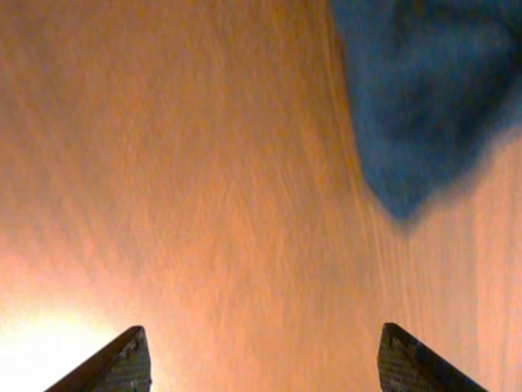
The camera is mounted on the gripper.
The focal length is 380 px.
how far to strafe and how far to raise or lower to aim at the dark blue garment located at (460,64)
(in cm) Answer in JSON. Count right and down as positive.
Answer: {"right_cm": 11.9, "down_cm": -5.1}
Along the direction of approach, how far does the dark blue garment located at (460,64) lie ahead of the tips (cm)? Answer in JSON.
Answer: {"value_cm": 17.6}
